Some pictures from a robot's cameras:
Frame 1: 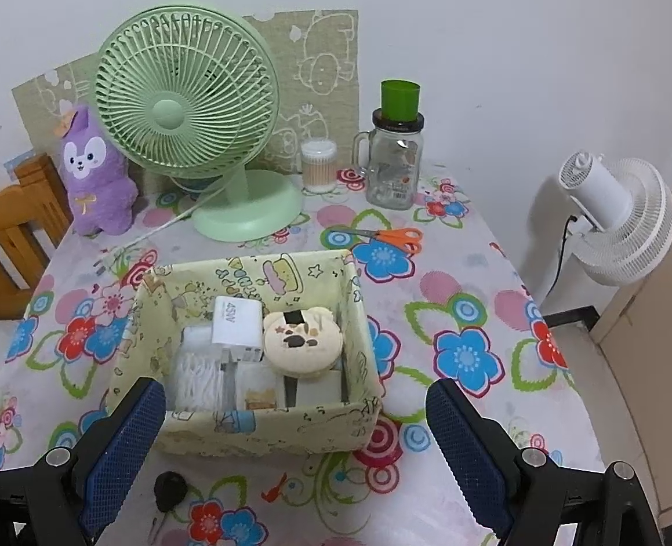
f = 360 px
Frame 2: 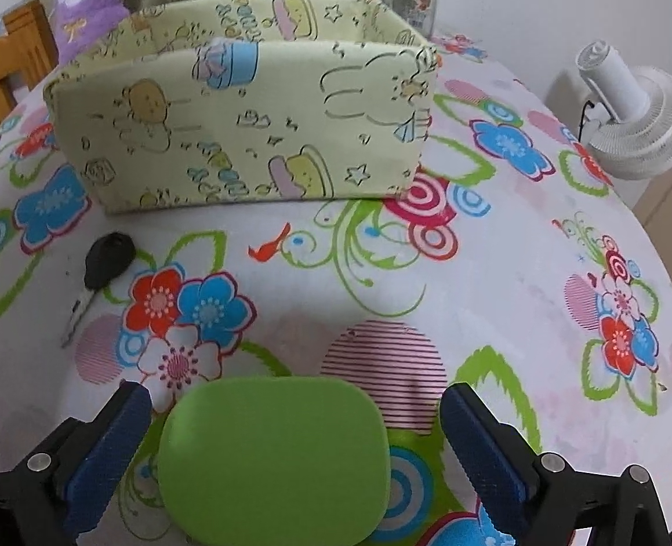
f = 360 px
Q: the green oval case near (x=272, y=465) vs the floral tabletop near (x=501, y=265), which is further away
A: I think the floral tabletop.
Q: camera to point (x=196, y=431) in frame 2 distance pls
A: Roughly 12.4cm from the viewpoint.
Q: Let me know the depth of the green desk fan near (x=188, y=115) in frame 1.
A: 30.7cm.
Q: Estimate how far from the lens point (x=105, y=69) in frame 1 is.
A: About 27.1cm from the camera.
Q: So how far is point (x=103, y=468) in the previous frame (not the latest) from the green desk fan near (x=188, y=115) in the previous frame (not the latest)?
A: About 33.3cm apart.
